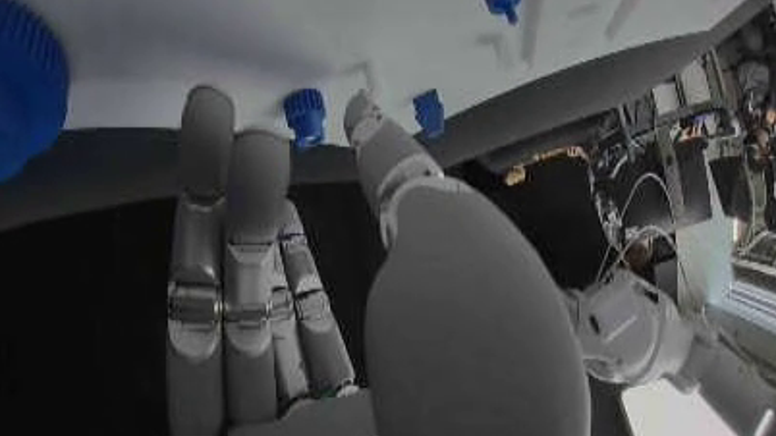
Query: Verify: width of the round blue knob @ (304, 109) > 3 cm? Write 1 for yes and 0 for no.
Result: 0
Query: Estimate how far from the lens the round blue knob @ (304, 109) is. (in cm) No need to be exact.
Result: 12
